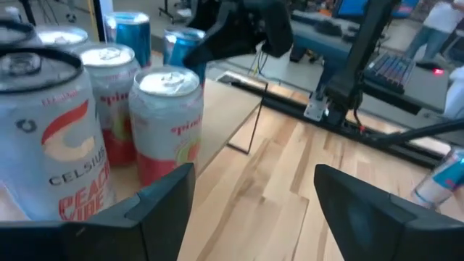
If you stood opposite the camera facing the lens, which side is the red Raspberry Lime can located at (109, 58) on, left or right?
right

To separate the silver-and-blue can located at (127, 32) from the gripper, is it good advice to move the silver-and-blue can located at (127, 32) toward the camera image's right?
no

